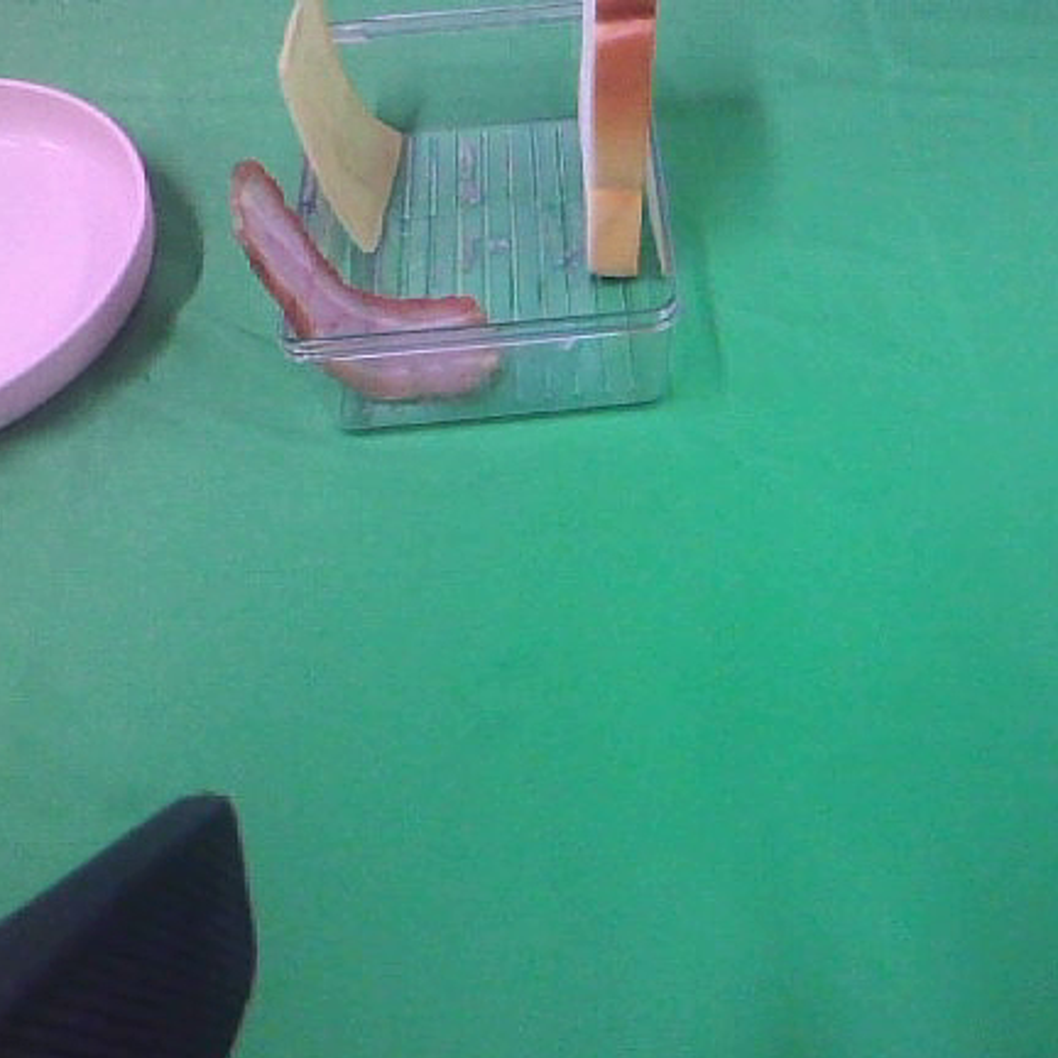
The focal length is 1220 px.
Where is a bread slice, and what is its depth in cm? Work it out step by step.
Location: (618, 104)
Opposite edges: (582, 136), (648, 139)
Size in pixels = √((648 - 582)² + (139 - 136)²) = 66 px
True size ≈ 2.3 cm
Distance from the camera = focal length × true size / size in pixels = 1220 × 2.3 / 66 = 42.5 cm
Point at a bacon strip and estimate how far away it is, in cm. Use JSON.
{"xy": [319, 304], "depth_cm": 41.8}
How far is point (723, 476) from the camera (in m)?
0.424
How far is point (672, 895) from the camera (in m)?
0.338
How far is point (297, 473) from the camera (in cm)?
42.9
